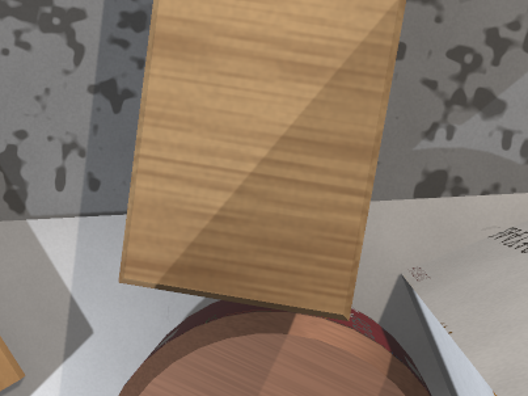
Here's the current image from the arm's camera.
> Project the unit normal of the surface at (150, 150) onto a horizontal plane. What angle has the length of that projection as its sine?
Approximately 0°.
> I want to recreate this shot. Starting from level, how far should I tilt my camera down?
Approximately 85°.
